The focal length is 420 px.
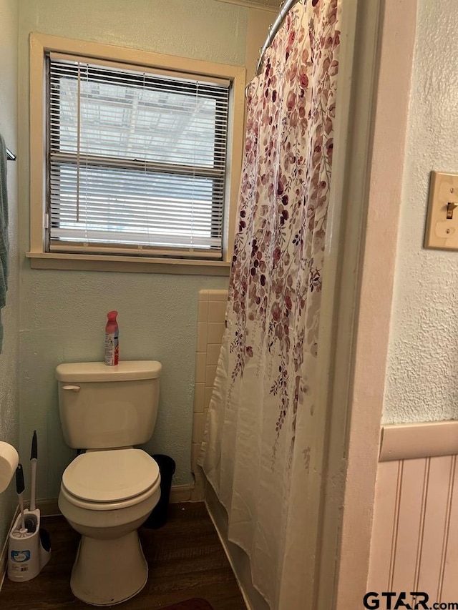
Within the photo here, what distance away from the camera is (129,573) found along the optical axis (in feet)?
5.36

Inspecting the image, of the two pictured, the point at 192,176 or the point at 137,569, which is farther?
the point at 192,176

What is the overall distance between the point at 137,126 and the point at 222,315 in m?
1.00

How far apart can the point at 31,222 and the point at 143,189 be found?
538 mm

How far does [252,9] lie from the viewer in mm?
2012

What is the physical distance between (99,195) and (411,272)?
1.63 metres

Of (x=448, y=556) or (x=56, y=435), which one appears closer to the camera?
(x=448, y=556)

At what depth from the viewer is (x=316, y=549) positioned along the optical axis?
851 mm

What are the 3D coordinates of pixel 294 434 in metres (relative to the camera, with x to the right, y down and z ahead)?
(0.18, 0.36, 1.16)

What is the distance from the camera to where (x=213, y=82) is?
80.9 inches

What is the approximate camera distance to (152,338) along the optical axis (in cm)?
209

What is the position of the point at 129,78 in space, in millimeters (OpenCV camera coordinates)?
(-468, -1063, 1982)

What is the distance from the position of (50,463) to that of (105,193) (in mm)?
1321

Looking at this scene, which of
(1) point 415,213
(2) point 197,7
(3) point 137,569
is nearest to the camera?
(1) point 415,213

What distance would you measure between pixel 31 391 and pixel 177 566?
3.31ft

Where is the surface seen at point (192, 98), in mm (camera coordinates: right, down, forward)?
(-181, -1013, 2072)

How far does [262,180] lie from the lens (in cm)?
159

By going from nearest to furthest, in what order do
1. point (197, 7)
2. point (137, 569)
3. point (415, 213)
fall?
point (415, 213)
point (137, 569)
point (197, 7)

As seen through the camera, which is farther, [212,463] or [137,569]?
[212,463]

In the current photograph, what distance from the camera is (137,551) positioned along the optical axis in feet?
5.52

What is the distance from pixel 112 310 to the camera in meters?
2.03

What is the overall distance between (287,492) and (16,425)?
1.33 m

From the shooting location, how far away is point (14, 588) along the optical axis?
1637 millimetres
